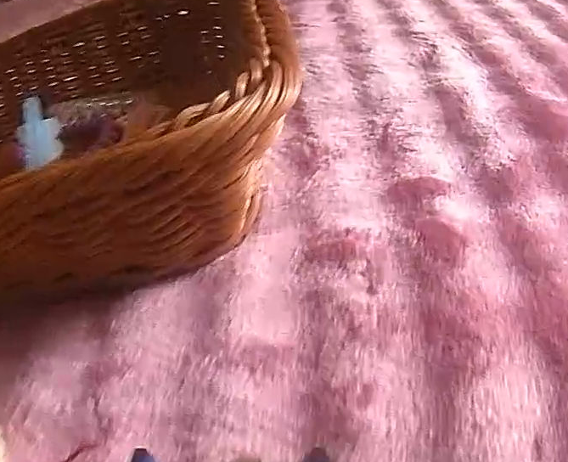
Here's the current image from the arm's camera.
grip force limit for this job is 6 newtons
What's the distance from my viewpoint to the wicker basket at [65, 224]?
Somewhere near 13 cm.
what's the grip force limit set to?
6 newtons
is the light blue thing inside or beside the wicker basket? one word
inside
Is it pixel [512, 278] or pixel [129, 109] that's closer to the camera?
Pixel [512, 278], by the look of it.
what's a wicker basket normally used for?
holding and storing things
I want to know how far pixel [547, 158] is from the camera.
19 cm, roughly.
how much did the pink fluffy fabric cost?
can't tell from the photo
